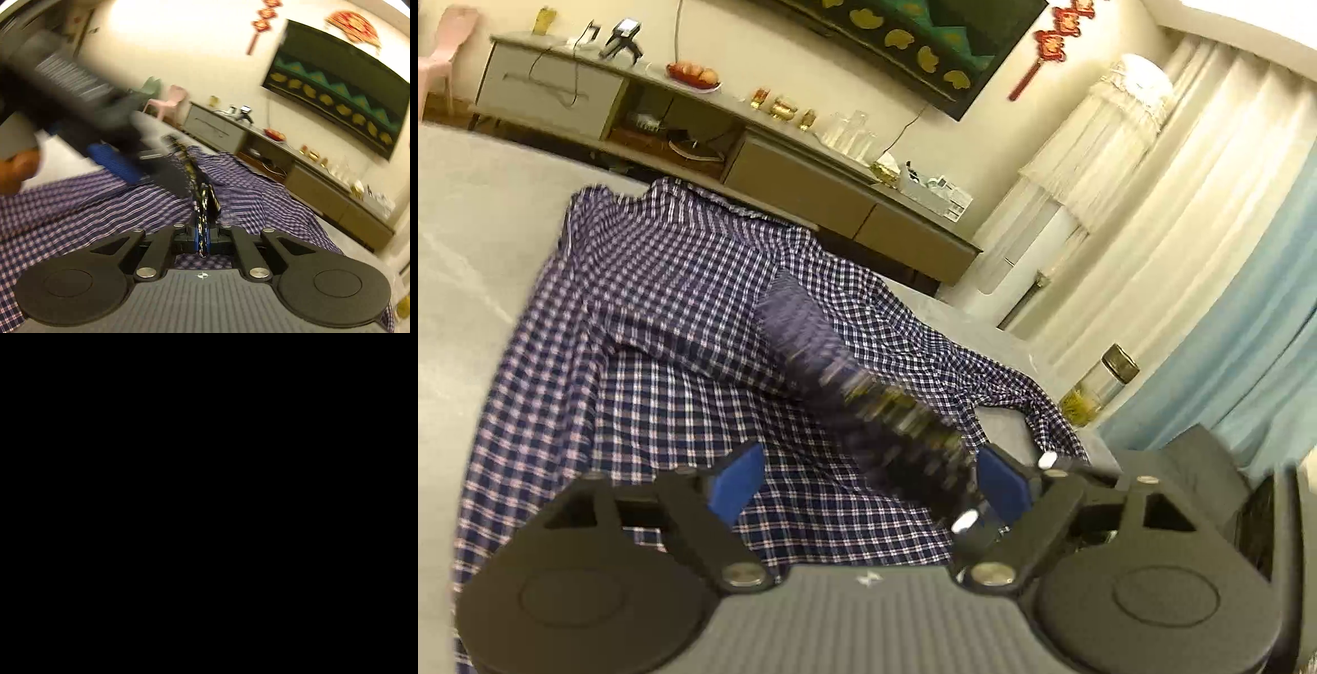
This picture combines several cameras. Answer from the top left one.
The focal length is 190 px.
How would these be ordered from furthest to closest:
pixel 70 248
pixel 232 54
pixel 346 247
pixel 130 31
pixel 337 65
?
pixel 130 31 > pixel 232 54 > pixel 337 65 > pixel 346 247 > pixel 70 248

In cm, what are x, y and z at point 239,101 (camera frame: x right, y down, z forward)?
(37.4, -76.4, 193.1)

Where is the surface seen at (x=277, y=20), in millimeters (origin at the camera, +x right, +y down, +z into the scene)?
(794, -1655, 1471)

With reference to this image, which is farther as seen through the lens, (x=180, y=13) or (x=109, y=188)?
(x=180, y=13)

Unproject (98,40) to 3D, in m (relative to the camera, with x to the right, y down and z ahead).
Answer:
(-2.509, -3.145, 3.207)

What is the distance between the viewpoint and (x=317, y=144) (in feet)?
5.185

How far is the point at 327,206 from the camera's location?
1.298 metres

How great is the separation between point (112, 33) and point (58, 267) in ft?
14.755

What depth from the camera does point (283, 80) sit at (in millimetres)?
1539

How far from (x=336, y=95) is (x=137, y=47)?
2985 millimetres

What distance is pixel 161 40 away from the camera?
7.532 ft

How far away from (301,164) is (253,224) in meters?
1.297

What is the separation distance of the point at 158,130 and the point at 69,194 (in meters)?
0.452

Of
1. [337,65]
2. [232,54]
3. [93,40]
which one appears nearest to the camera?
[337,65]

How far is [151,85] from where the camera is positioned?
2.473 m

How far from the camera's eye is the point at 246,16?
1.632 metres

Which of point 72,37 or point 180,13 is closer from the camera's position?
point 180,13

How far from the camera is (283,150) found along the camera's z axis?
1471mm

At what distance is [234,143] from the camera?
166.5 cm

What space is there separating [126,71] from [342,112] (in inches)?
125.23

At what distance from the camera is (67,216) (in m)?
0.209

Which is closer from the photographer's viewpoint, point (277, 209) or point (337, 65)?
point (277, 209)

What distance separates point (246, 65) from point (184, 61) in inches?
33.83
